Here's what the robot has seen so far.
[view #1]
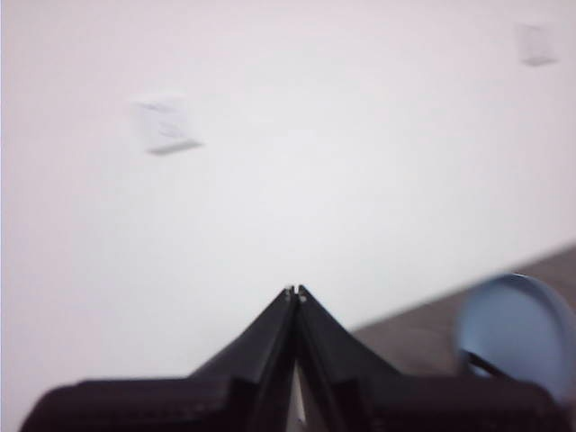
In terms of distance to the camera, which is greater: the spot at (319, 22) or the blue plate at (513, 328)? The spot at (319, 22).
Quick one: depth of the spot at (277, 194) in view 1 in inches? 33.9 inches.
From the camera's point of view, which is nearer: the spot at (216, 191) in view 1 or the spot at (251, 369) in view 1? The spot at (251, 369) in view 1.
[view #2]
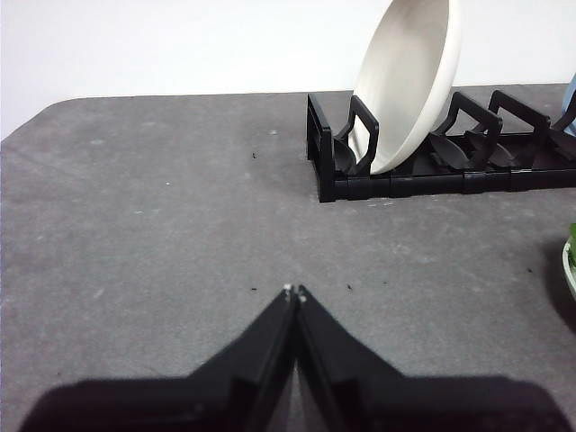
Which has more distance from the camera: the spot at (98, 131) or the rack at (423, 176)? The spot at (98, 131).
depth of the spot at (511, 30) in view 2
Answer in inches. 29.3 inches.
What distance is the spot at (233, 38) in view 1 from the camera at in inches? 32.0 inches.
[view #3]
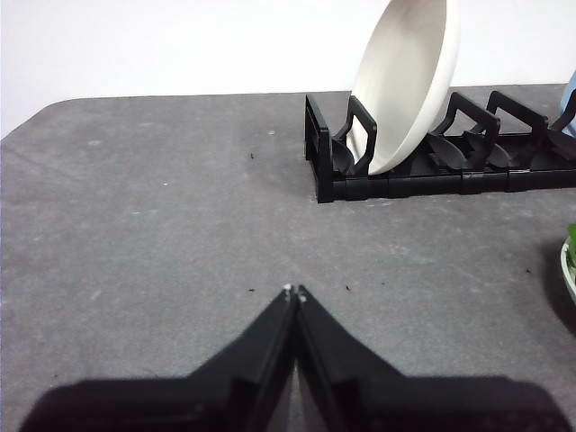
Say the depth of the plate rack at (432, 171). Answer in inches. 18.3 inches.
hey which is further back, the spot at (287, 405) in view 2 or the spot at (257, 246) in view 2 The spot at (257, 246) in view 2.
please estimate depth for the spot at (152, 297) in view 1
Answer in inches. 32.4 inches.
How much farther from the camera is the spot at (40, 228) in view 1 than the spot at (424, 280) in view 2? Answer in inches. 17.4 inches.
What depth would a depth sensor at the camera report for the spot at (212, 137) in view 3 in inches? 22.3 inches.
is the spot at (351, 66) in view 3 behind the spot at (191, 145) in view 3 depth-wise Yes.
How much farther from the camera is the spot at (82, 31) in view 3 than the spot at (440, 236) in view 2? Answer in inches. 12.5 inches.
